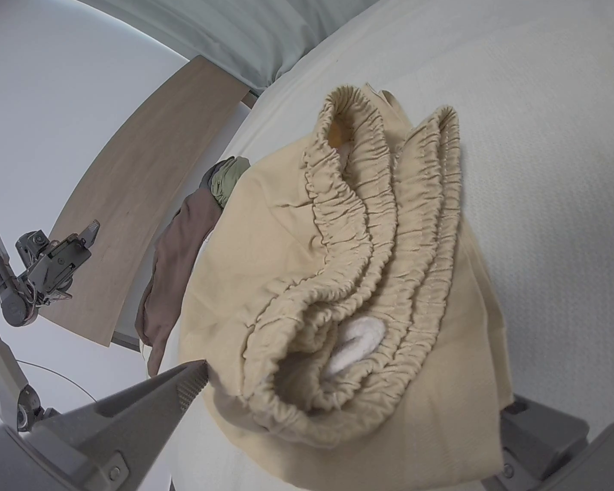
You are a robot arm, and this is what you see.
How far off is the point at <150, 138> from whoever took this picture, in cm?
81.9 centimeters
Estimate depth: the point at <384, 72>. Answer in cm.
20.6 centimeters
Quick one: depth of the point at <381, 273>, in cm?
8.6 centimeters
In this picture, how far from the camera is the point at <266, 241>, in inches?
6.5 inches
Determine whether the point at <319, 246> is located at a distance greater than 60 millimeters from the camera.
yes
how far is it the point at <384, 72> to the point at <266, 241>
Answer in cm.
22.9 centimeters
